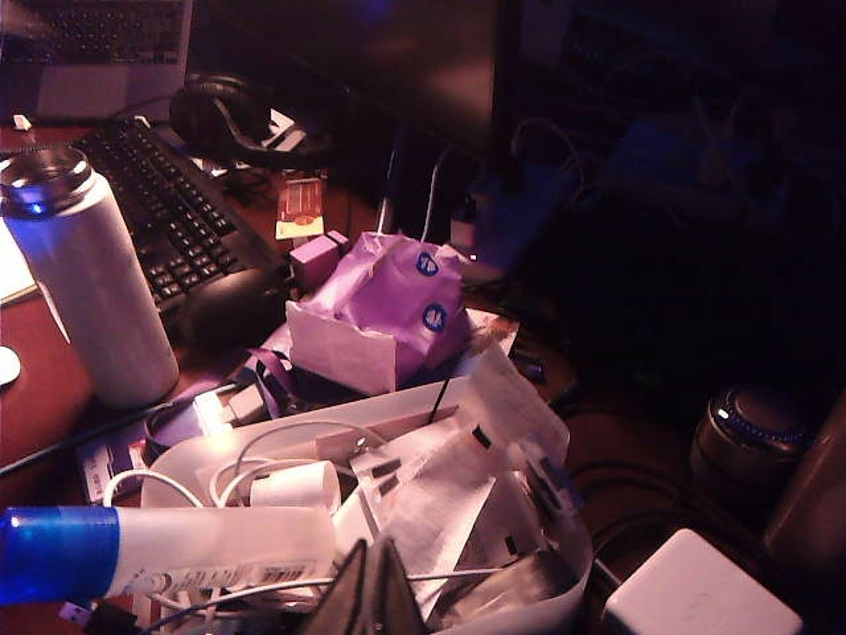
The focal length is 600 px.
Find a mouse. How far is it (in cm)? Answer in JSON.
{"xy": [233, 311], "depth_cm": 52.1}
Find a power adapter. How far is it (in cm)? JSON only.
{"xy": [689, 589], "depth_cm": 34.3}
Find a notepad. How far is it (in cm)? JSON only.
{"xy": [16, 278], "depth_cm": 60.9}
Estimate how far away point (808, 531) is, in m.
0.348
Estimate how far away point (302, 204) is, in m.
0.698
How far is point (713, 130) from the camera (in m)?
0.682
